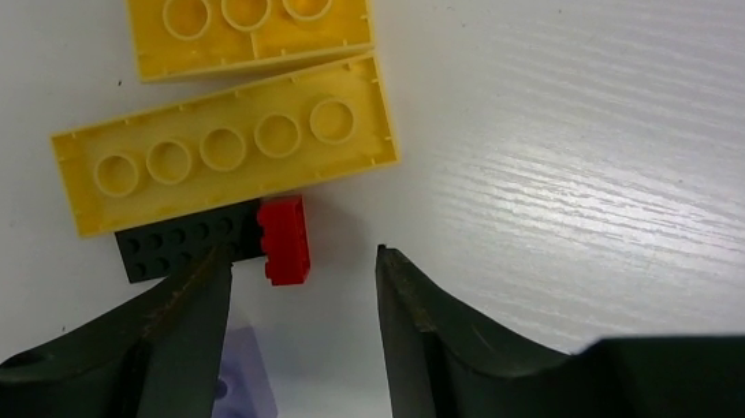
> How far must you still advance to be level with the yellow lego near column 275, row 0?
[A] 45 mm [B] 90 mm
A
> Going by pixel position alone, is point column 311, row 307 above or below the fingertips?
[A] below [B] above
A
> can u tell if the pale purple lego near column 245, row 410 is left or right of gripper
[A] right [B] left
B
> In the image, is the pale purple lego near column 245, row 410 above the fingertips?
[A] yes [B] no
B
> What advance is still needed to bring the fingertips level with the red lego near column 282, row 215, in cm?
1.2 cm
